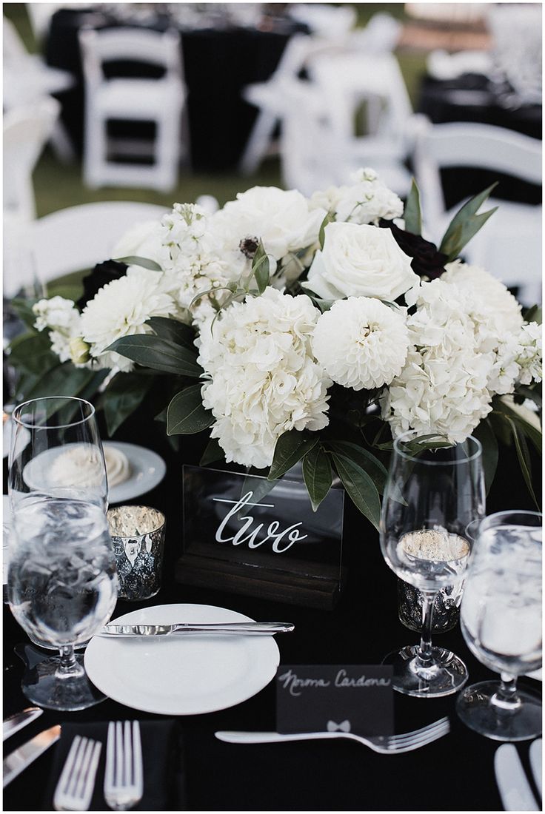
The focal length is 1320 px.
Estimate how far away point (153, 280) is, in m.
1.273
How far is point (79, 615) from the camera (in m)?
1.032
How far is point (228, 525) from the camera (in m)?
1.221
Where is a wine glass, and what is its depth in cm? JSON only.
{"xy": [429, 545], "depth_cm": 105.5}
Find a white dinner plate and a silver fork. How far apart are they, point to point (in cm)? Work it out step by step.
White dinner plate: at (182, 664), depth ≈ 109.9 cm
Silver fork: at (371, 742), depth ≈ 103.2 cm
Offset in the image plane ≈ 15.9 cm
Depth offset = 109.9 - 103.2 = 6.7 cm
Total distance = sqrt(offset in the image plane^2 + depth offset^2) = sqrt(15.9^2 + 6.7^2) = 17.3 cm
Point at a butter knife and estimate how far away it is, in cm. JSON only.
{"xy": [198, 628], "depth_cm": 113.2}
